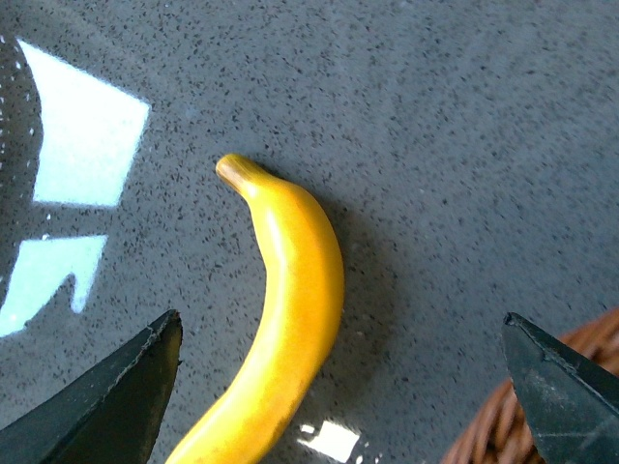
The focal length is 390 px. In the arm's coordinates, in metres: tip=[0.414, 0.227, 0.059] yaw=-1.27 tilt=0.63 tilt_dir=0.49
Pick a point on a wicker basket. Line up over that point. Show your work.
Wicker basket: at (497, 437)
Spot straight below the gripper: (348, 301)
Offset right in the picture ≈ 0.053 m
Offset up in the picture ≈ -0.043 m
Picture right, in the arm's axes = (cos(yaw), sin(yaw)) = (cos(-1.27), sin(-1.27)) = (0.296, -0.955)
Picture up, in the arm's axes = (-sin(yaw), cos(yaw)) = (0.955, 0.296)
Move = offset right × picture right + offset up × picture up = 0.053 × (0.296, -0.955) + (-0.043) × (0.955, 0.296) = (-0.025, -0.063) m
New position = tip + move = (0.414, 0.227) + (-0.025, -0.063) = (0.389, 0.164) m
Distance to move = √((-0.025)² + (-0.063)²) = 0.068 m
Lined up to begin with (within 0.02 m)? 0.068 ≥ 0.02, so no
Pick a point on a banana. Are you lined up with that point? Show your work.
Banana: at (244, 424)
Spot straight below the gripper: (348, 301)
Offset right in the picture ≈ -0.045 m
Offset up in the picture ≈ -0.056 m
Picture right, in the arm's axes = (cos(yaw), sin(yaw)) = (cos(-1.27), sin(-1.27)) = (0.296, -0.955)
Picture up, in the arm's axes = (-sin(yaw), cos(yaw)) = (0.955, 0.296)
Move = offset right × picture right + offset up × picture up = -0.045 × (0.296, -0.955) + (-0.056) × (0.955, 0.296) = (-0.067, 0.026) m
New position = tip + move = (0.414, 0.227) + (-0.067, 0.026) = (0.347, 0.253) m
Distance to move = √((-0.067)² + 0.026²) = 0.072 m
Lined up (within 0.02 m)? 0.072 ≥ 0.02, so no
